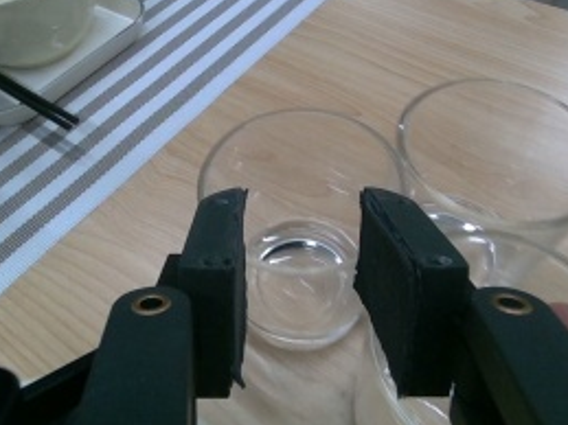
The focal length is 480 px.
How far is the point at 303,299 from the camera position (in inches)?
9.12

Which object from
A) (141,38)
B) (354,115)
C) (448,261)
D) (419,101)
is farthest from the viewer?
(141,38)

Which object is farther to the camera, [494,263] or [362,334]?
[362,334]

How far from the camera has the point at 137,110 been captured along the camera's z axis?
12.22 inches

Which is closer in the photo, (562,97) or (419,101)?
(419,101)

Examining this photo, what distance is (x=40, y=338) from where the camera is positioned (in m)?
0.222

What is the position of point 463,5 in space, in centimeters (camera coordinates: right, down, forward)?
(14.0, -16.2, 37.3)

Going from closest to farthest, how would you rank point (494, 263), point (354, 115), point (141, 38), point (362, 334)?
point (494, 263), point (362, 334), point (354, 115), point (141, 38)

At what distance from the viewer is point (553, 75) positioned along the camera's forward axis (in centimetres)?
32.3

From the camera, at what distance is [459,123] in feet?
0.677

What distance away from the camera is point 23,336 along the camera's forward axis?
0.731 feet

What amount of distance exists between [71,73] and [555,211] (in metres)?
0.292

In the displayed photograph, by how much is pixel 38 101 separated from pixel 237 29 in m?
0.157

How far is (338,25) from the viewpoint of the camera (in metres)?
0.361

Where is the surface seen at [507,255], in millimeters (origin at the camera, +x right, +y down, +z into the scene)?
(72, 14, 158)

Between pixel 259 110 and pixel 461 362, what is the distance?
0.251 m

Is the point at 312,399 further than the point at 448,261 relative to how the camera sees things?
Yes

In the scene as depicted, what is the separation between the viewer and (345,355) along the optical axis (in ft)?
0.710

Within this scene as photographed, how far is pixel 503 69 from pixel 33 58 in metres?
0.321

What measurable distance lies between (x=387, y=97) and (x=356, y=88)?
0.070 feet

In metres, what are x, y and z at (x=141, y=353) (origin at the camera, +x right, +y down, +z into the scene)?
(-0.018, 0.018, 0.060)

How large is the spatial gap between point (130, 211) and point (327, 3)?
236 mm

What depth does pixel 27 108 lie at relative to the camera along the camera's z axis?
29.5 centimetres
